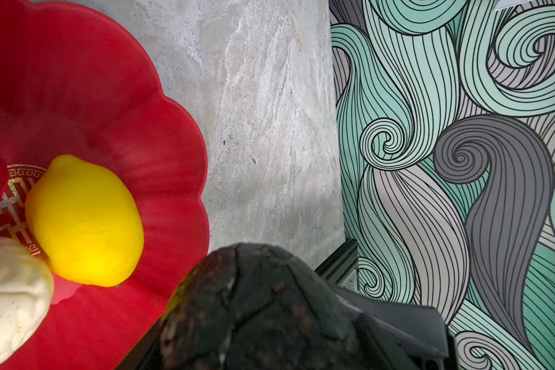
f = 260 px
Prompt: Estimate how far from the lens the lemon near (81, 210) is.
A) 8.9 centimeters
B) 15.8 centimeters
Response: B

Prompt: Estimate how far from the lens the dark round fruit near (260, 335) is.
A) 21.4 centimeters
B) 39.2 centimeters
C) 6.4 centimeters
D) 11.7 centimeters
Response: C

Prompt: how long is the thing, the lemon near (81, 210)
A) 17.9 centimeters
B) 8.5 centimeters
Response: B

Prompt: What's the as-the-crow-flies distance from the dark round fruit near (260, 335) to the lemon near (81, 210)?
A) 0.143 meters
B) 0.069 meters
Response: A

